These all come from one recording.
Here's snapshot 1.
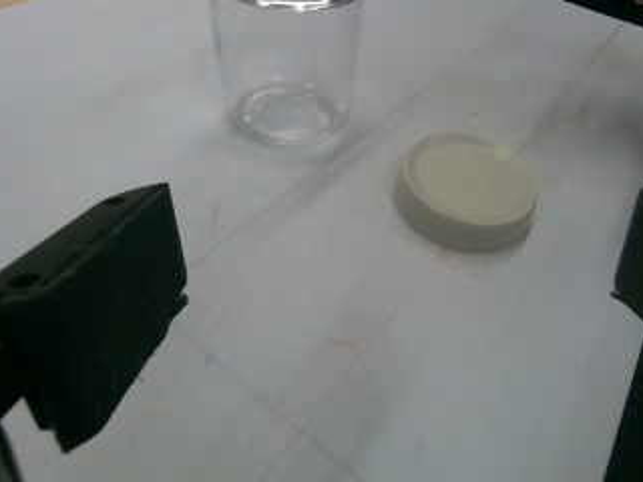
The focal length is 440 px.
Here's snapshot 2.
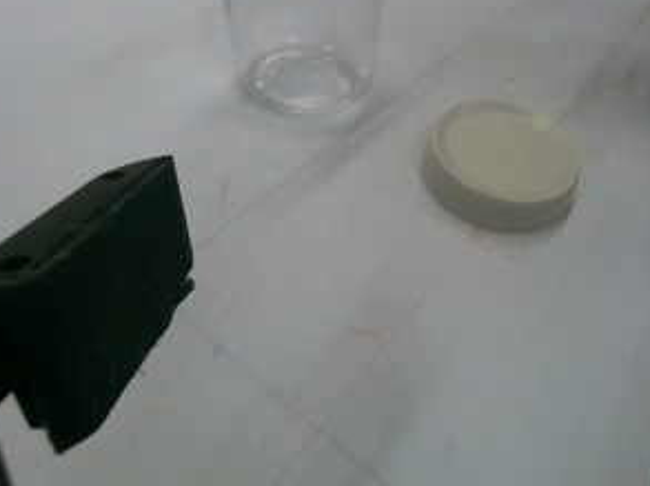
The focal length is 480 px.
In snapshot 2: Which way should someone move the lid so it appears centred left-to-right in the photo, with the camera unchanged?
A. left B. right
A
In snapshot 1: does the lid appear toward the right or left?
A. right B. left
A
